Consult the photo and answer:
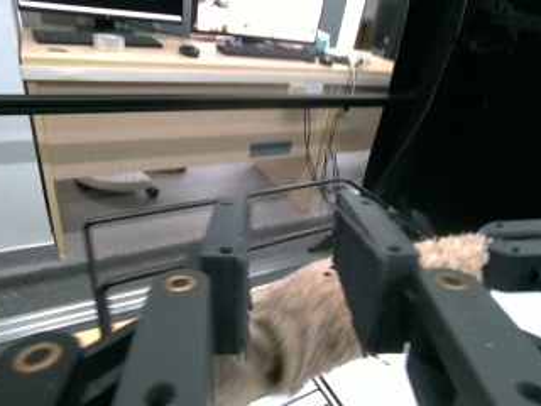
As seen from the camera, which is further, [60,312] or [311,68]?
[311,68]

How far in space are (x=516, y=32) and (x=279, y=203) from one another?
1.212 meters

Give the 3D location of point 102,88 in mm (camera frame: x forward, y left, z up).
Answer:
(1149, 540, 366)

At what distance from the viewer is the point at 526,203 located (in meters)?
1.369

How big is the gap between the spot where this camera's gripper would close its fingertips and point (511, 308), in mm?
640

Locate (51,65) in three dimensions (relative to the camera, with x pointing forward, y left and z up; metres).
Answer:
(1.043, 0.643, 0.405)

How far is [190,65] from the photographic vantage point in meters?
1.269

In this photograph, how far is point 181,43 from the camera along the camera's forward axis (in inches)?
60.03

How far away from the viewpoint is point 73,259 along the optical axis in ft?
4.507

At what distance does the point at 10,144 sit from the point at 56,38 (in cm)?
39.5

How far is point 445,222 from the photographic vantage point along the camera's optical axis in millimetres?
1695

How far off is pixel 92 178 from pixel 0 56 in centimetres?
78.5

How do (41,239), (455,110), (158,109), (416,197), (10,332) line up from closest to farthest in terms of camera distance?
(158,109), (10,332), (41,239), (455,110), (416,197)

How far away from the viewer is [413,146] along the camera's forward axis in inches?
59.30

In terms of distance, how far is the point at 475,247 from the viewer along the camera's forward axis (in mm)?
171

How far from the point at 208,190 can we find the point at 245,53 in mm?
761

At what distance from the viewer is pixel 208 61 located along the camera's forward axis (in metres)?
1.341

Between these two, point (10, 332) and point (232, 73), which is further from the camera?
point (232, 73)

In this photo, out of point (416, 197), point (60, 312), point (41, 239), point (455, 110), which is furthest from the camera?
point (416, 197)

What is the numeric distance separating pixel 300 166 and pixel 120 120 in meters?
0.926

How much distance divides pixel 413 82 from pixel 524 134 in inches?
17.01

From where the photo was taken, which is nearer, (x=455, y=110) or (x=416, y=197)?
(x=455, y=110)

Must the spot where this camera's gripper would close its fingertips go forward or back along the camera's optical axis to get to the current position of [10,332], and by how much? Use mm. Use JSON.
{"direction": "forward", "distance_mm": 953}

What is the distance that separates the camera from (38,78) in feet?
3.406

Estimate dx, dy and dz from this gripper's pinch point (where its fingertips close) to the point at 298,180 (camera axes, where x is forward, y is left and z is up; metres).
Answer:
(1.810, -0.139, 0.126)

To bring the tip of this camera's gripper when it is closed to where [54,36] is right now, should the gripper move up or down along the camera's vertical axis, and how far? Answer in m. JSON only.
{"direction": "up", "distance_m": 0.569}

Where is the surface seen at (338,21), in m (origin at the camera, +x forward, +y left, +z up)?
(3.874, -0.715, 1.908)
